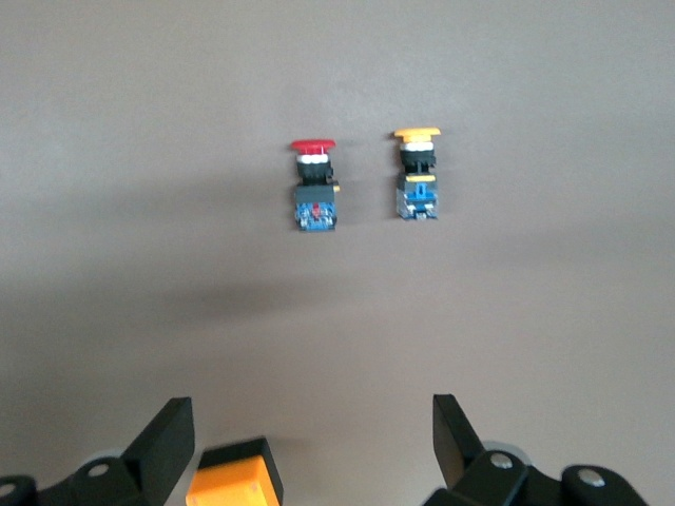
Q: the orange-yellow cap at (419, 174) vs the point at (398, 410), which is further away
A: Out of the orange-yellow cap at (419, 174) and the point at (398, 410), the one further from the camera is the point at (398, 410).
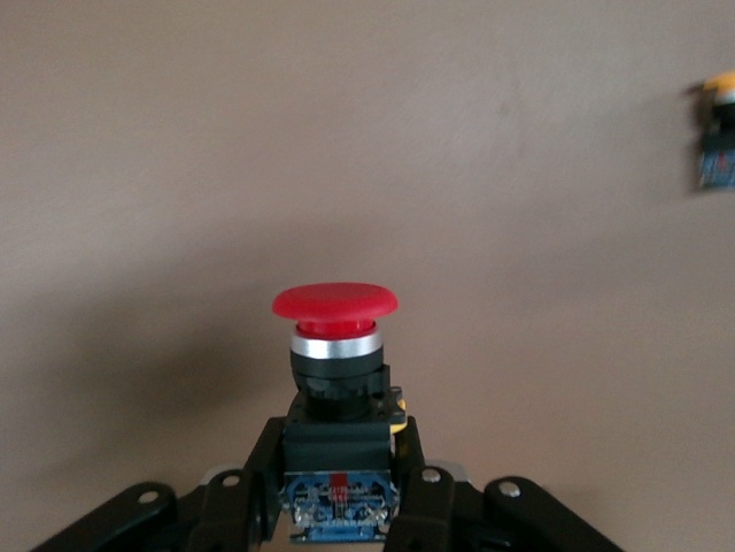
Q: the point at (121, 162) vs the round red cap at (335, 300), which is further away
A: Out of the point at (121, 162) and the round red cap at (335, 300), the one further from the camera is the point at (121, 162).
